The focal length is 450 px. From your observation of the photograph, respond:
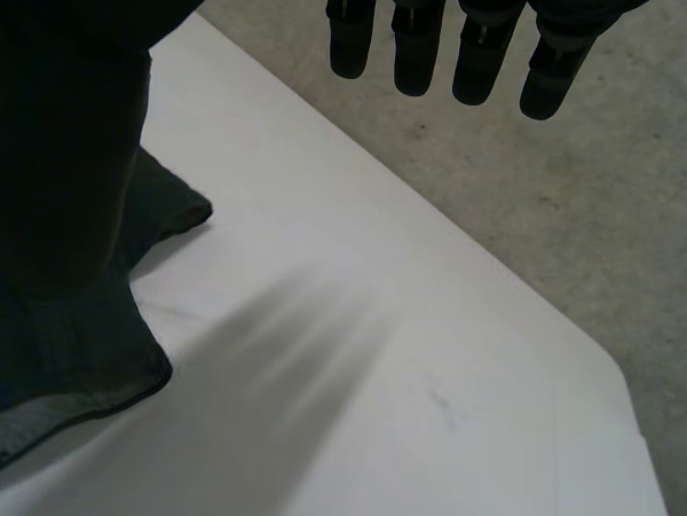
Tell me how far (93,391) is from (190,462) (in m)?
0.06

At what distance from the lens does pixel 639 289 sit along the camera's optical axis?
0.62 metres

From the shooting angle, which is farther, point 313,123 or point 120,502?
point 313,123

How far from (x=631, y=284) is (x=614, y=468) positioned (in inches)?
11.56

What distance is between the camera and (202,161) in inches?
15.66

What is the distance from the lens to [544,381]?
1.554 ft

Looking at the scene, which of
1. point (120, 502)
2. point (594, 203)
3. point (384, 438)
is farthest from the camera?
point (594, 203)

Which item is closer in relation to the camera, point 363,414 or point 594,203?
point 363,414

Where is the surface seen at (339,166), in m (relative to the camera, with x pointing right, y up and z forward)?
(-0.005, 0.118, 0.585)

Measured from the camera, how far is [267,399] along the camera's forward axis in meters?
0.26

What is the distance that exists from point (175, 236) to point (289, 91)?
478mm

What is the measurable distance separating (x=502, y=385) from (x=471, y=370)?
3.8 cm

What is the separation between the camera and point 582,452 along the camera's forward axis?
0.41 m

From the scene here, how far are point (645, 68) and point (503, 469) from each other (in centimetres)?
50.1

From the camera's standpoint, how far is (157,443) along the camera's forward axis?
0.674ft

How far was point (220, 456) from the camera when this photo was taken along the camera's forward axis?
0.22 metres

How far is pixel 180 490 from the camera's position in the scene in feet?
0.64

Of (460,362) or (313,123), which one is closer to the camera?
(460,362)

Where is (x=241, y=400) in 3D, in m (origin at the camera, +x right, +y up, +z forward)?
(-0.056, -0.078, 0.247)

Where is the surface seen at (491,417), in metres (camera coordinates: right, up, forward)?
(0.120, -0.129, 0.369)

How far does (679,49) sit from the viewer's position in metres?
0.53

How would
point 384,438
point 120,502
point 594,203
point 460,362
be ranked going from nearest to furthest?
point 120,502 → point 384,438 → point 460,362 → point 594,203
